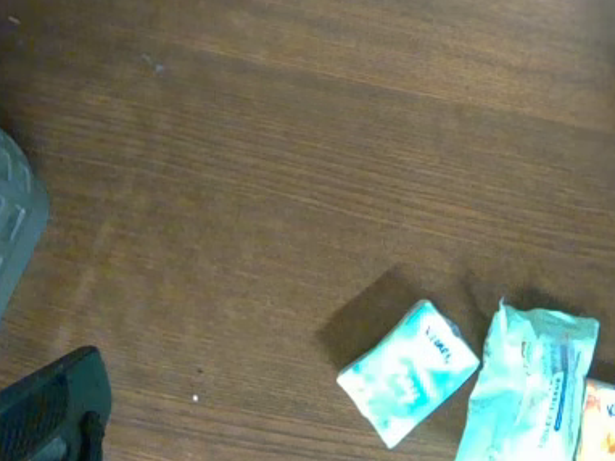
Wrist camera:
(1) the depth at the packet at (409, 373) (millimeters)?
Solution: Looks like 316 millimeters.
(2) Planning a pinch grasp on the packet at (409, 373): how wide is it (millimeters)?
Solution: Just about 51 millimeters.
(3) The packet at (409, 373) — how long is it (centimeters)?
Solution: Maybe 7.7 centimeters.
